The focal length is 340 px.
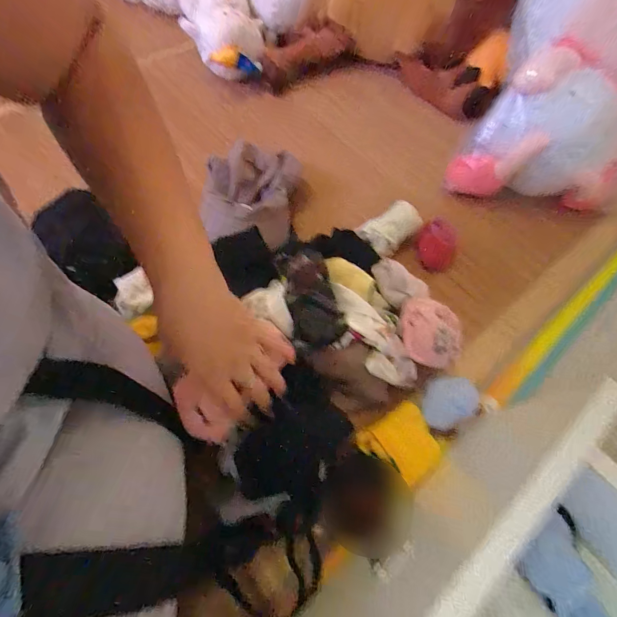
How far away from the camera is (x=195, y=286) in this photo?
0.847 feet

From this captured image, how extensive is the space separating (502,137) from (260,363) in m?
0.494

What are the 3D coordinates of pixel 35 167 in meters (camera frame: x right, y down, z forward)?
(-0.436, -0.225, 0.542)

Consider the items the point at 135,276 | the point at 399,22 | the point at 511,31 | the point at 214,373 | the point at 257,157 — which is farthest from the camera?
the point at 399,22

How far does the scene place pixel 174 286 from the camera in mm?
254

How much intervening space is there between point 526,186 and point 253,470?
0.574 metres

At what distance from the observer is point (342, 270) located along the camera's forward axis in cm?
43.6

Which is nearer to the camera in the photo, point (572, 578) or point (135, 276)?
point (572, 578)

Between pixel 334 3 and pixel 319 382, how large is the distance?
3.187ft

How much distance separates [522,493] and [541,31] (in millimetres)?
737

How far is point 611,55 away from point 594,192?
19.0 cm

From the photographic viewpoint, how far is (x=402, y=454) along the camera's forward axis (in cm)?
38.5

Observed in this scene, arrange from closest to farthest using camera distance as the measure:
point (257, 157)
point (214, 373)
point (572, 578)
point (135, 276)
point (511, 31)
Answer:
1. point (214, 373)
2. point (572, 578)
3. point (135, 276)
4. point (257, 157)
5. point (511, 31)

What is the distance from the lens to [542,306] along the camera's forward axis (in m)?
0.515

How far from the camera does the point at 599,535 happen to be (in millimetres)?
352

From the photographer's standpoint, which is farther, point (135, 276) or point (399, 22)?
point (399, 22)

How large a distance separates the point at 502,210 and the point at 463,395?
1.073 feet

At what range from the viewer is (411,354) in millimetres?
405

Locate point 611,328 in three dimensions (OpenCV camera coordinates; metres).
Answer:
(0.480, 0.032, 0.539)

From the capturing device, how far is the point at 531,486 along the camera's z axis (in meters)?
0.220

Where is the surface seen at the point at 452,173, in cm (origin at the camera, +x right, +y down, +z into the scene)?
(23.9, -22.4, 56.4)

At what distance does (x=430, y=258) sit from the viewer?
0.510m
